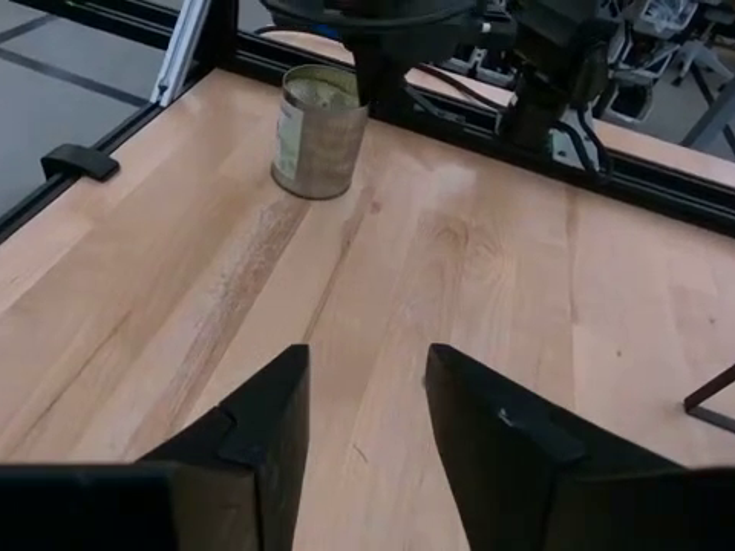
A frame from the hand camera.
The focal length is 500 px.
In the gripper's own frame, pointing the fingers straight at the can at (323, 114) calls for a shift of 5 millimetres to the left and 39 millimetres up.
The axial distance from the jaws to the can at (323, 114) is 318 millimetres.
